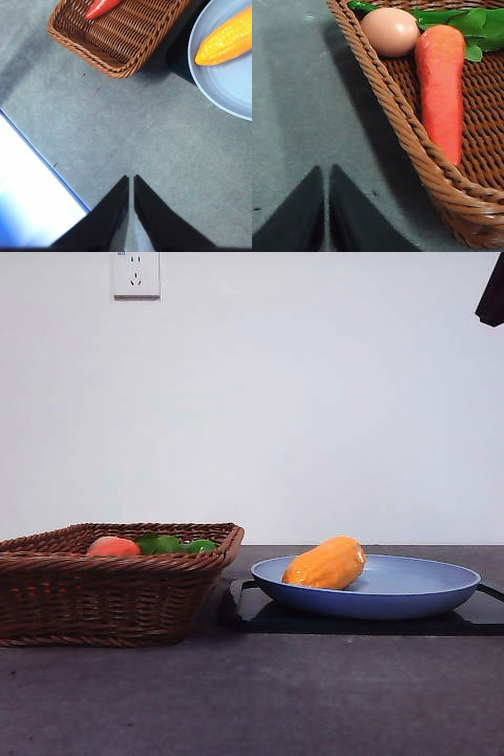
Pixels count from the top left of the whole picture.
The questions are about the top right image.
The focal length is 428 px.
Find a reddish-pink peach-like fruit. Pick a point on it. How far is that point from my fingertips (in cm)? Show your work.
Where the fingertips would meet: at (330, 177), depth ~ 12.3 cm
Reddish-pink peach-like fruit: at (391, 31), depth ~ 36.6 cm
Forward = object depth - fingertip depth = 36.6 - 12.3 = 24.3 cm
Right of the fingertips ~ 5.4 cm
Down from the fingertips ~ -6.6 cm
Straight-line distance = sqrt(forward**2 + right**2 + down**2) = sqrt(24.3**2 + 5.4**2 + (-6.6)**2) = 25.8 cm
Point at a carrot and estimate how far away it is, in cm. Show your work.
Position in the image: (443, 88)
Edge pixels: (421, 95), (461, 96)
Size in pixels = sqrt((461 - 421)**2 + (96 - 95)**2) = 40 px
Real size ~ 2.8 cm
Distance = focal length * real size / size in pixels = 428 * 2.8 / 40 = 30.0 cm
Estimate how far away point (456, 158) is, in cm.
25.9
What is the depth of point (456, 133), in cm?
27.4
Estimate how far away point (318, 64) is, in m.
0.409
